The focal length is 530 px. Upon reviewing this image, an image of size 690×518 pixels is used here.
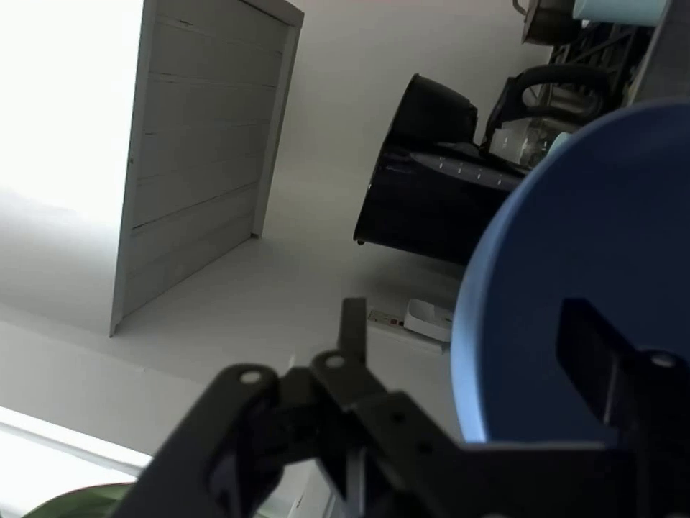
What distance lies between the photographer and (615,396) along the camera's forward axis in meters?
0.126

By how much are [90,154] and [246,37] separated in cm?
25.4

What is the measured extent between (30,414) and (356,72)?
140.3 centimetres

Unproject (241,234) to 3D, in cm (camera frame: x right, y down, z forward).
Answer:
(-14.9, -3.6, 77.4)

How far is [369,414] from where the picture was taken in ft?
0.309

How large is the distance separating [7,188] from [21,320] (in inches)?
4.33

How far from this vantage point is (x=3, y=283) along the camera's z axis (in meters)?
0.471

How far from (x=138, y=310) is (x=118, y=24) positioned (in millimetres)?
257

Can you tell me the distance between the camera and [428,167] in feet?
1.923

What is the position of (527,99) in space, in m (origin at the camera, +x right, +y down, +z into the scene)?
(0.221, -0.192, 0.629)

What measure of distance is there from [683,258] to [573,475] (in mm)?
159

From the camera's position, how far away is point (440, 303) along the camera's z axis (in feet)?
2.354

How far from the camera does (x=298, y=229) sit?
914 millimetres

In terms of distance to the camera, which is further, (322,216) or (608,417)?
(322,216)

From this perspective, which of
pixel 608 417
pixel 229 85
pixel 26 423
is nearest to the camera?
pixel 608 417

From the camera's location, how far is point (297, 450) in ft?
0.388

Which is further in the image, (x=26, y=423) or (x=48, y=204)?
(x=48, y=204)

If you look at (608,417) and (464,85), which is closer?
(608,417)

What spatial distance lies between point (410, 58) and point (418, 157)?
1060 mm

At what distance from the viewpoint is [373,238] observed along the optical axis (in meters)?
0.636

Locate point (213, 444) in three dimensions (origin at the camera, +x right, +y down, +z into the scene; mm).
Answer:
(-23, 33, 94)

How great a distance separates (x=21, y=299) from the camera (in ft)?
1.550

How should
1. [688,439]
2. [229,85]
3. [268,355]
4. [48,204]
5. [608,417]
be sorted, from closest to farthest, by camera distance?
[688,439]
[608,417]
[48,204]
[268,355]
[229,85]
